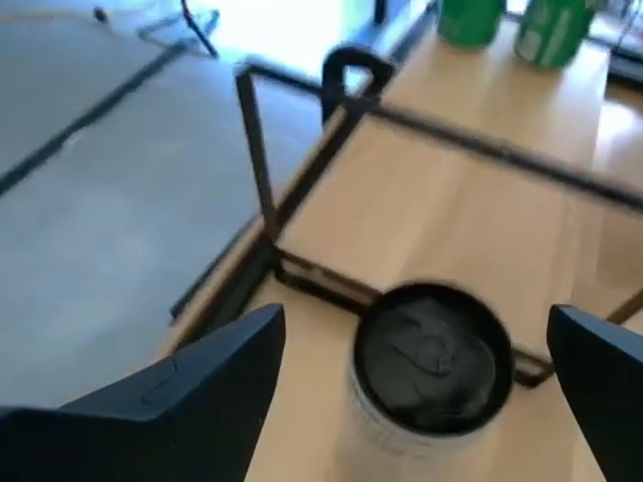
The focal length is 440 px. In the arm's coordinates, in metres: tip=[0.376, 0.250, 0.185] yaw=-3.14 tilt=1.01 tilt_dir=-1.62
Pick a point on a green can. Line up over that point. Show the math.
Green can: at (473, 27)
Spot straight below the gripper: (399, 373)
Error right in the image ≈ 0.096 m
Error up in the image ≈ 0.389 m
Image right, in the arm's axes = (cos(yaw), sin(yaw)) = (cos(-3.14), sin(-3.14)) = (-1.000, -0.002)
Image up, in the arm's axes = (-sin(yaw), cos(yaw)) = (0.002, -1.000)
Move = error right * image right + error up * image up = 0.096 * (-1.000, -0.002) + 0.389 * (0.002, -1.000) = (-0.095, -0.389) m
New position = tip + move = (0.376, 0.250) + (-0.095, -0.389) = (0.281, -0.139) m
Length of the move = sqrt((-0.095)^2 + (-0.389)^2) = 0.400 m
Lined up before moving (within 0.02 m)? 0.400 >= 0.02, so no
